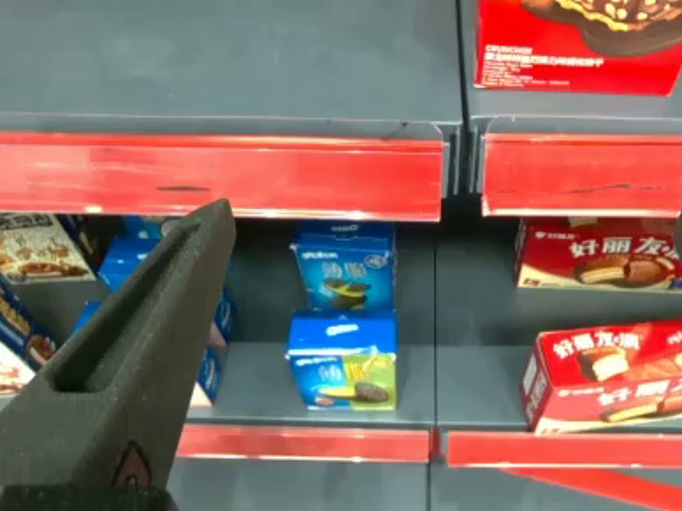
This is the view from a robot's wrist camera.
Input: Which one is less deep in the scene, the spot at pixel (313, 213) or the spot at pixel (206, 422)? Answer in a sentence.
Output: The spot at pixel (313, 213) and the spot at pixel (206, 422) differ in depth, and the closer of them is the spot at pixel (313, 213).
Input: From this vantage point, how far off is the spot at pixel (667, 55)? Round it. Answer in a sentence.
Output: The spot at pixel (667, 55) lies at roughly 0.23 m from the camera.
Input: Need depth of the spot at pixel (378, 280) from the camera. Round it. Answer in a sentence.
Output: The camera depth at the spot at pixel (378, 280) is 0.59 m.
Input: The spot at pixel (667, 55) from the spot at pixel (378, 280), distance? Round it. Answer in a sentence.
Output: The segment joining the spot at pixel (667, 55) and the spot at pixel (378, 280) has a length of 0.39 m.
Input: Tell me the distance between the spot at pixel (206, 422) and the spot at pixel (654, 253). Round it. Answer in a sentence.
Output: Going straight from the spot at pixel (206, 422) to the spot at pixel (654, 253) covers 0.51 m.
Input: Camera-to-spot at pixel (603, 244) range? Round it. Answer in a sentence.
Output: Looking through the camera, the spot at pixel (603, 244) is about 0.58 m away.
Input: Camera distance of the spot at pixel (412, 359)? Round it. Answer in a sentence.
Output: From where the picture was taken, the spot at pixel (412, 359) is about 0.63 m away.
